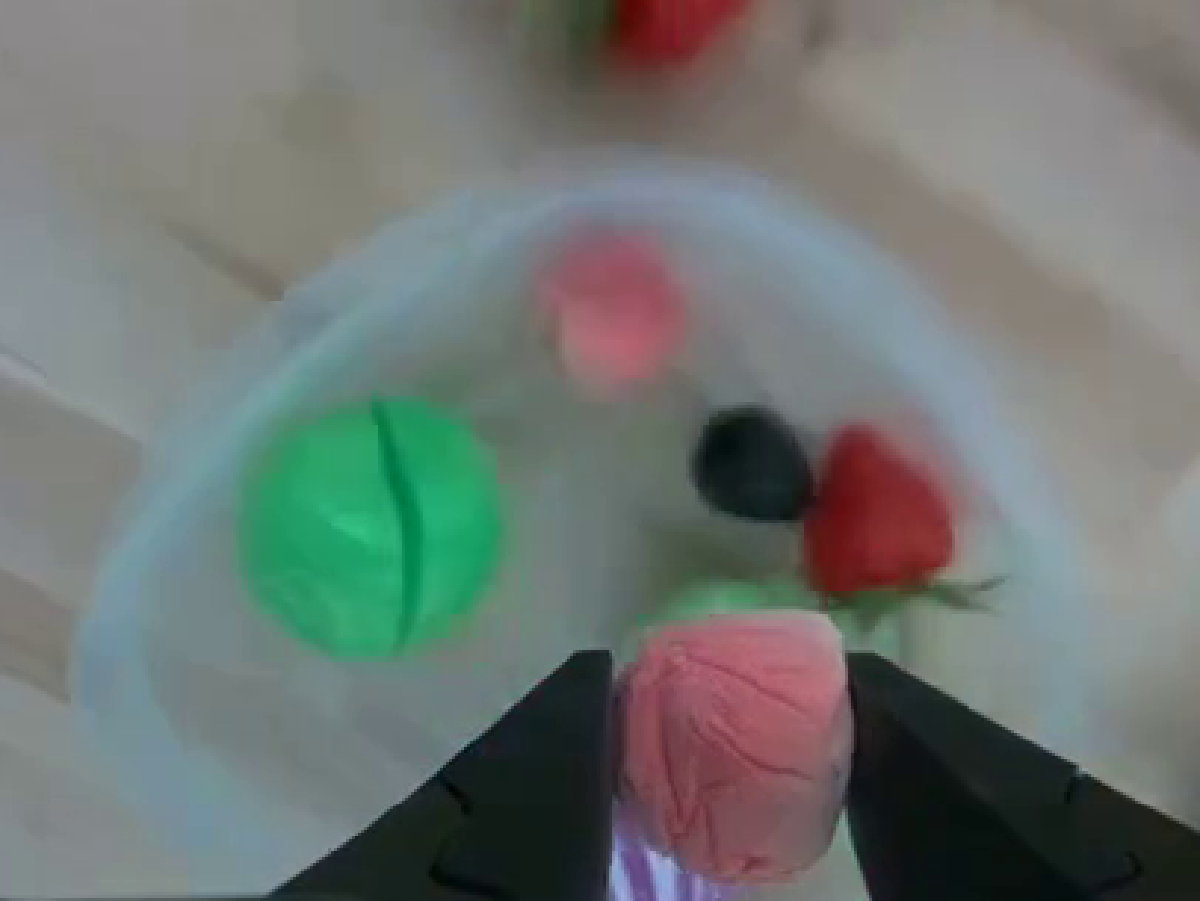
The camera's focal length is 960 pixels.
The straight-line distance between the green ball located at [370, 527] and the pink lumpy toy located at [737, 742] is 10 centimeters.
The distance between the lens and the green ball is 17 centimeters.
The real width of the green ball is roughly 5 centimeters.
